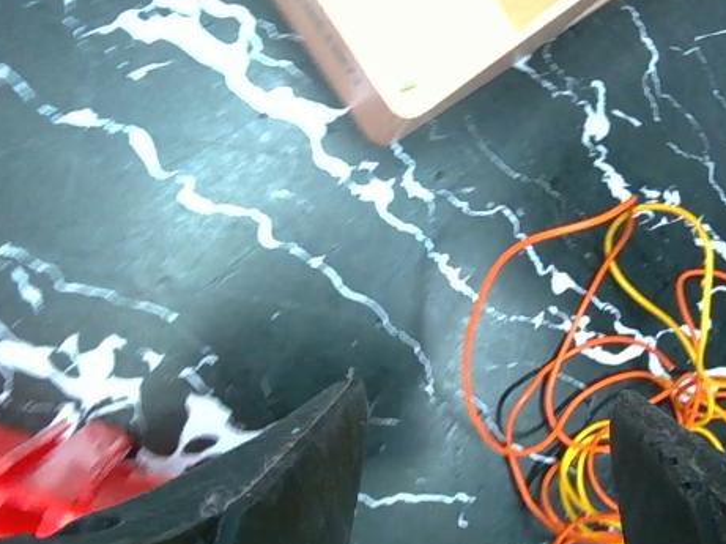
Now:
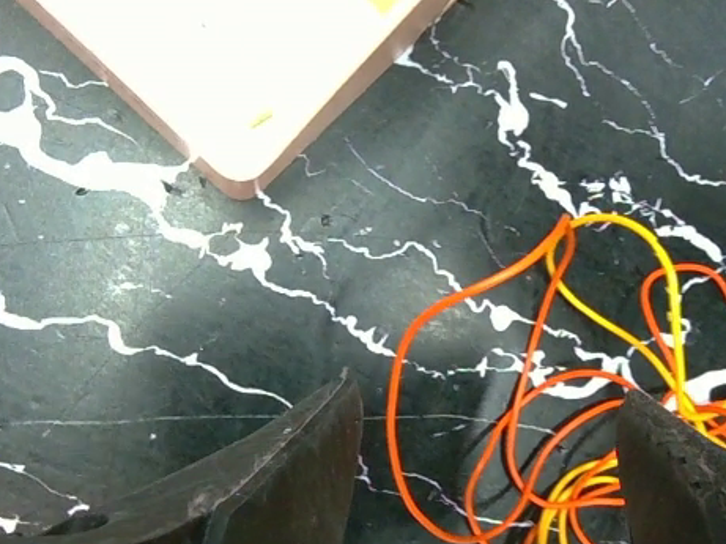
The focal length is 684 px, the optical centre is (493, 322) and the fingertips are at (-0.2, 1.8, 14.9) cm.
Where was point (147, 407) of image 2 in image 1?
[275, 291]
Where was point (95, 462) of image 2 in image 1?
[228, 326]
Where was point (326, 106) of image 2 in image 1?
[467, 83]
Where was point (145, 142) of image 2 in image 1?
[318, 88]
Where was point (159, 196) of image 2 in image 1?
[319, 130]
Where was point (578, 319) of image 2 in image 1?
[622, 297]
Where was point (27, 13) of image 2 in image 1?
out of view
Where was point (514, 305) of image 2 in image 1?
[572, 274]
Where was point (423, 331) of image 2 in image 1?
[498, 280]
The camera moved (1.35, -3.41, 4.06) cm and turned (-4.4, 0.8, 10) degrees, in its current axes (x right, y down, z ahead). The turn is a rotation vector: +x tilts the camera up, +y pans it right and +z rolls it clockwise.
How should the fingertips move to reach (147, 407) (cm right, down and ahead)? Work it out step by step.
Same point in image 1: (275, 291)
Lens distortion: small
With the camera's turn undone = (275, 291) rotated by (4.4, -0.8, -10) degrees = (257, 278)
Shift in y = 278 - 407 = -129 px
Pixels from centre = 278 - 322 = -44 px
Depth = (focal length * move down - pixels from centre * move ahead) / shift = (684 * (-3.41) - (-44) * 4.06) / (-129) = (-2332.44 - (-178.64)) / (-129) = -2153.8 / (-129) = 16.7 cm
Right of the camera = (x - centre x) * depth / focal length = (147 - 493) * 16.7 / 684 = -8.4 cm
Down from the camera = (y - centre y) * depth / focal length = (407 - 322) * 16.7 / 684 = 2.1 cm
From the fingertips = (right, down, depth) - fingertips = (-8.4, 2.1, 16.7) - (-0.2, 1.8, 14.9) = (-8.2, 0.3, 1.8) cm
If I closed now, would that point be between the fingertips? no
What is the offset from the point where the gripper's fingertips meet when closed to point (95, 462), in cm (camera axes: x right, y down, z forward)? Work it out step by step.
Same point in image 1: (228, 326)
Lens distortion: small
With the camera's turn undone = (228, 326) rotated by (4.4, -0.8, -10) degrees = (217, 321)
Shift in y = 321 - 462 = -141 px
Pixels from centre = 321 - 322 = -1 px
Depth = (focal length * move down - pixels from centre * move ahead) / shift = (684 * (-3.41) - (-1) * 4.06) / (-141) = (-2332.44 - (-4.06)) / (-141) = -2328.38 / (-141) = 16.5 cm
Right of the camera = (x - centre x) * depth / focal length = (95 - 493) * 16.5 / 684 = -9.6 cm
Down from the camera = (y - centre y) * depth / focal length = (462 - 322) * 16.5 / 684 = 3.4 cm
From the fingertips = (right, down, depth) - fingertips = (-9.6, 3.4, 16.5) - (-0.2, 1.8, 14.9) = (-9.4, 1.6, 1.6) cm
If I closed now, would that point be between the fingertips? no
